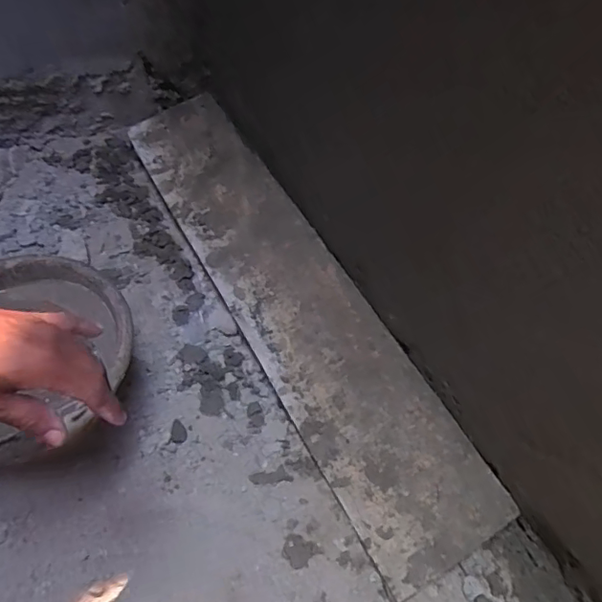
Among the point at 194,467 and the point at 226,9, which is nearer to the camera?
the point at 194,467

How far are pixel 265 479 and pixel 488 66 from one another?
1.744 feet

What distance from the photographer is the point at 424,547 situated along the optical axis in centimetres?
62.3

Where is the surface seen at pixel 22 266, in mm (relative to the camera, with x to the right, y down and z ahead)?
(-336, -42, 642)

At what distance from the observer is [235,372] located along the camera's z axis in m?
0.78

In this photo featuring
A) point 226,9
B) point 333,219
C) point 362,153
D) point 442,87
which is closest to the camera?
point 442,87

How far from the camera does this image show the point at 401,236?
0.73 m

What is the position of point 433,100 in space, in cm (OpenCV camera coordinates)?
(13.9, -21.2, 57.0)

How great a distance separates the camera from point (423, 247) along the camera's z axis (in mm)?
742

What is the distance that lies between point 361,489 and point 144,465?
27.0 centimetres

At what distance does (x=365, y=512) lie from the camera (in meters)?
0.65

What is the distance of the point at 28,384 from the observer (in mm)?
339

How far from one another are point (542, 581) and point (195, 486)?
415 millimetres

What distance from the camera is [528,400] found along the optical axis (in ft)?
1.79

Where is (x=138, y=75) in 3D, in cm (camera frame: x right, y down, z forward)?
(-28.2, -39.2, 92.2)

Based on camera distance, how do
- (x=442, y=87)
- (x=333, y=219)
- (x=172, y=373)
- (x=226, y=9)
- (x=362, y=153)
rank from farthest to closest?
(x=226, y=9), (x=172, y=373), (x=333, y=219), (x=362, y=153), (x=442, y=87)

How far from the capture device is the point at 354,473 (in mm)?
671

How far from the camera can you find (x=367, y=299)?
0.80 meters

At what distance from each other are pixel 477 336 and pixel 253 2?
2.299 ft

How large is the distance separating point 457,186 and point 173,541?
0.54m

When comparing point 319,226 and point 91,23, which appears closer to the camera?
point 319,226

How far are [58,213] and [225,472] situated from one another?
527mm

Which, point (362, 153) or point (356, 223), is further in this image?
point (356, 223)
